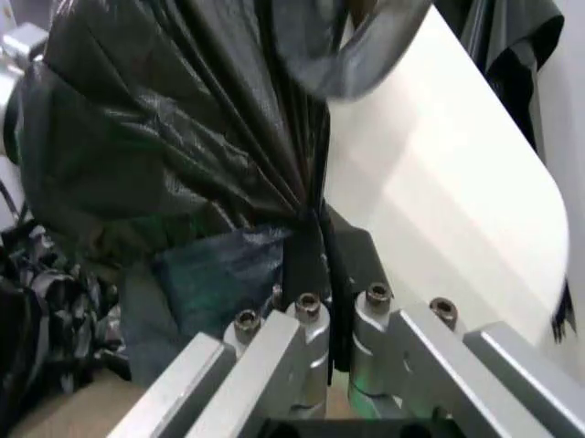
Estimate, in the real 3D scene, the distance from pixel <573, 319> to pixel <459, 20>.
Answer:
30.4cm
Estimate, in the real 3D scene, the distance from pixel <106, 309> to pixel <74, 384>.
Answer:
14.4cm
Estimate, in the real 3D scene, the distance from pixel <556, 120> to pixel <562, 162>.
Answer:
3.9cm
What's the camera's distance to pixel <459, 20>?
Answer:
34.5cm.
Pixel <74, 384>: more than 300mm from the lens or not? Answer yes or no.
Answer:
yes
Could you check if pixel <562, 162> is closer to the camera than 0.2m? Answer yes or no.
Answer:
no
